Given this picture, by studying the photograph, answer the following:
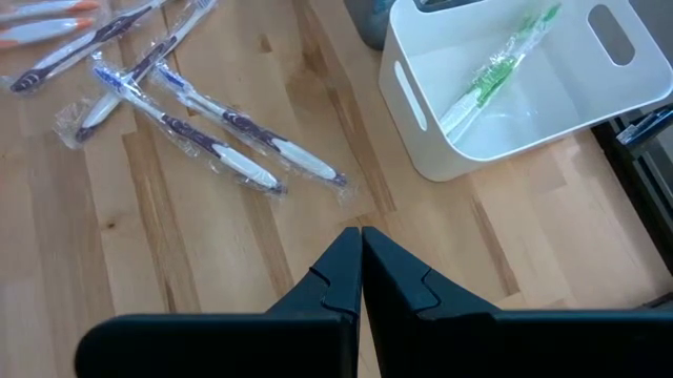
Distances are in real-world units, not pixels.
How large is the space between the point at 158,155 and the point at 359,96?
0.597 ft

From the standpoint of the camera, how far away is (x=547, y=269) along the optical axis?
29.0 cm

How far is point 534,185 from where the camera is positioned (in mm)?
309

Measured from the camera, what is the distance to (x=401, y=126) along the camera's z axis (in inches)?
11.80

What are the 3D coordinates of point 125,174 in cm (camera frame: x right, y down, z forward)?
(-16.9, -0.9, 27.7)

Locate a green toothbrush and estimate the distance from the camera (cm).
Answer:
(494, 74), 30.3 cm

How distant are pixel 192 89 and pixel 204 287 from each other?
166 mm

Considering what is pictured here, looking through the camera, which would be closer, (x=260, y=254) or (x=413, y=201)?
(x=260, y=254)

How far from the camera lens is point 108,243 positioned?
0.26m

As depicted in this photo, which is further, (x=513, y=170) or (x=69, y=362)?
(x=513, y=170)

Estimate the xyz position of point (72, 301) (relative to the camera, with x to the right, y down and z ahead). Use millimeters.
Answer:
(-193, 86, 249)

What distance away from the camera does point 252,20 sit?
1.068ft

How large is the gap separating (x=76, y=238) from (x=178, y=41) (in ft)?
0.62

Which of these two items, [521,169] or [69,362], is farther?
[521,169]

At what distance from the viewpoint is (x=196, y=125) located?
0.956 ft

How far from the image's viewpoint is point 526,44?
309 millimetres

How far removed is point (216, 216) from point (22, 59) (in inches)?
8.62

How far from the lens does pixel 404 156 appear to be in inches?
12.01
